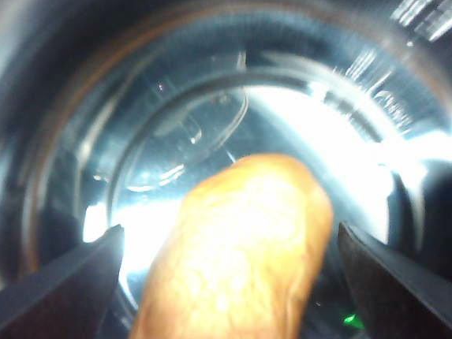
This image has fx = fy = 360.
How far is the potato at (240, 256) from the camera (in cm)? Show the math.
Actual size ~ 4.2 cm
Edge pixels: (170, 235), (314, 279)
Size in the image = sqrt((314 - 170)**2 + (279 - 235)**2) = 151 px
Depth = focal length * actual size / size in the image = 360 * 4.2 / 151 = 10.0 cm
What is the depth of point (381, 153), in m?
0.16
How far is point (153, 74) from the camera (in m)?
0.17
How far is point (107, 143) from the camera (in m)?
0.17
